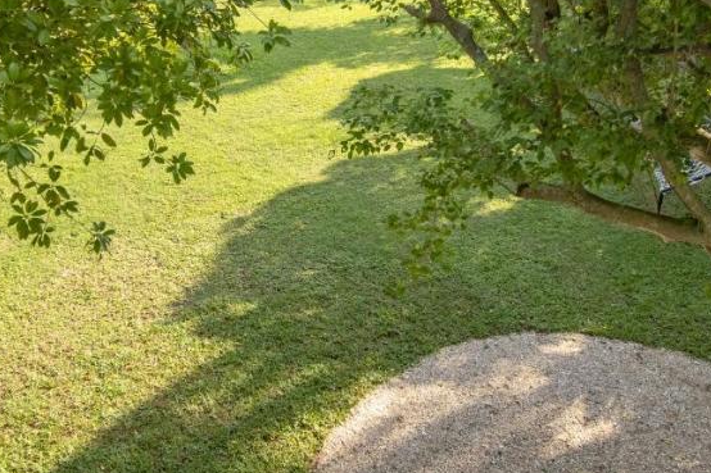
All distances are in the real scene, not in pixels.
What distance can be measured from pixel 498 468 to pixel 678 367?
1493mm

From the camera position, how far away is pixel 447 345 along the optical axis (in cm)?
557

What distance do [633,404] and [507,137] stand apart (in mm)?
2340

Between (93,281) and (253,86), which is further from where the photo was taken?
(253,86)

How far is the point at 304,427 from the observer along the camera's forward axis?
4849mm

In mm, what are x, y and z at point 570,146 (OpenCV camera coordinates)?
(768, -334, 3013)

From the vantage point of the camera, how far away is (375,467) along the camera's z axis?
4548mm

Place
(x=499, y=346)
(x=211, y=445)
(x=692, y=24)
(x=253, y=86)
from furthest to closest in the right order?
1. (x=253, y=86)
2. (x=499, y=346)
3. (x=211, y=445)
4. (x=692, y=24)

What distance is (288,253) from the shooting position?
266 inches

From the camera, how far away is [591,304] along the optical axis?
6.00 meters

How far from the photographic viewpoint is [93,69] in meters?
2.50

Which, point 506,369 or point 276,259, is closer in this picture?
point 506,369

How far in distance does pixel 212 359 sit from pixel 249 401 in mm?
530

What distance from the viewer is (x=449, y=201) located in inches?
137

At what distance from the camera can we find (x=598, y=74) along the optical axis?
2.87 m

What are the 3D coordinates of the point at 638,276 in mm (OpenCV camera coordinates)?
(2081, 270, 6357)

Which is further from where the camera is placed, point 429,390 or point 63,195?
point 429,390

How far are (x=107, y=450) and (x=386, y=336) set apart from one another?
1.99 meters

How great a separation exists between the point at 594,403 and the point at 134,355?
9.55 ft

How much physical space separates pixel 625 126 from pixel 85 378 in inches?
149

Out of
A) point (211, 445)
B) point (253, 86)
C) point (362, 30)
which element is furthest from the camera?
point (362, 30)

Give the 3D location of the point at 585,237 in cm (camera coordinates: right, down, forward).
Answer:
(186, -1, 693)

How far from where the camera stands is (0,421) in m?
4.84
